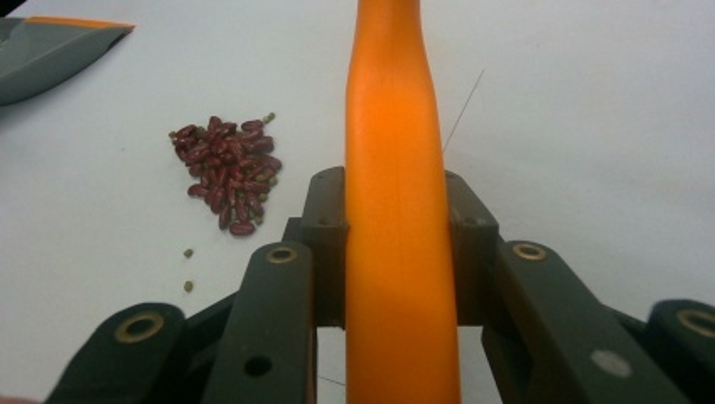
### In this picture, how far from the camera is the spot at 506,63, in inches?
9.0 inches

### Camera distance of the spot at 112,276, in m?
0.209 meters

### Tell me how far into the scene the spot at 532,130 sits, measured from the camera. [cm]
19.8 centimeters

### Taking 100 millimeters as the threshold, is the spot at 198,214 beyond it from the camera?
Yep

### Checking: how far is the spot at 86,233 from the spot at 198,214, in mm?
79 millimeters

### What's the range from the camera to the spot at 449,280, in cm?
7.2 centimeters

